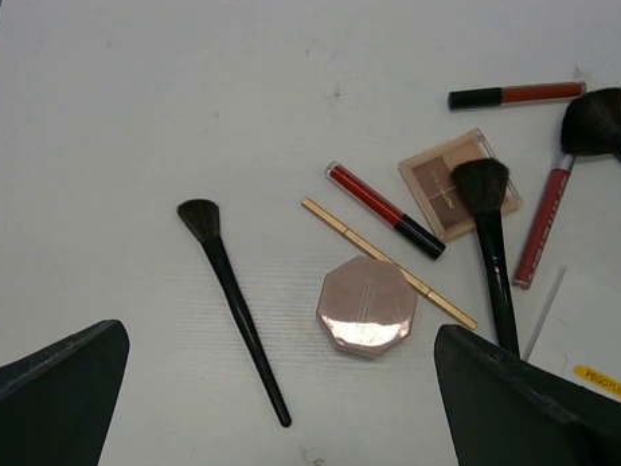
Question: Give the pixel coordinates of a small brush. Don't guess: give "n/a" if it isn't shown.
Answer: (235, 313)

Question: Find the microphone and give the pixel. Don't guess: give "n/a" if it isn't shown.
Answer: n/a

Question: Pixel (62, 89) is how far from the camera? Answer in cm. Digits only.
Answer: 42.4

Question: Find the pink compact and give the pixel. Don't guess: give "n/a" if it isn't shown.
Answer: (367, 308)

